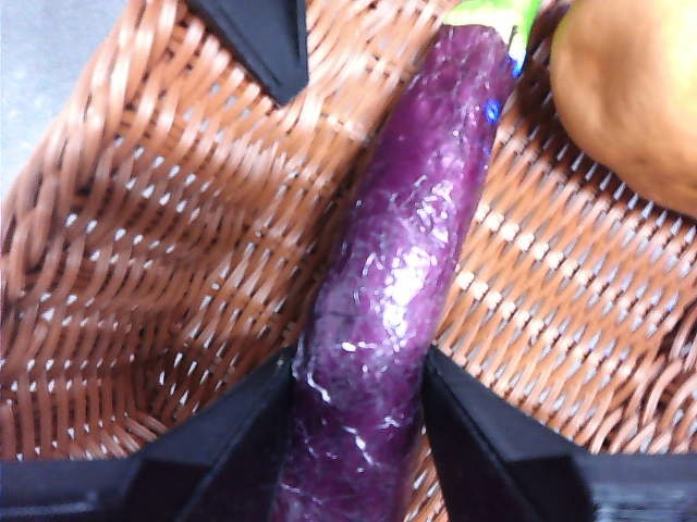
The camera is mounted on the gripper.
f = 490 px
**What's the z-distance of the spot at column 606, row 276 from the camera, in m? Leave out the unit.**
0.157

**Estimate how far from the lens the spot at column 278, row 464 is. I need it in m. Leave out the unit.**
0.089

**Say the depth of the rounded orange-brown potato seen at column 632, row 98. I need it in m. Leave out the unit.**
0.114

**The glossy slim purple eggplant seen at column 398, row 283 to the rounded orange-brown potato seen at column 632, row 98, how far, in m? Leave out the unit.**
0.069

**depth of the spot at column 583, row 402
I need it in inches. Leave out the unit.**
6.3

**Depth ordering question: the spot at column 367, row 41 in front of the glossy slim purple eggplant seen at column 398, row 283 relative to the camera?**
no

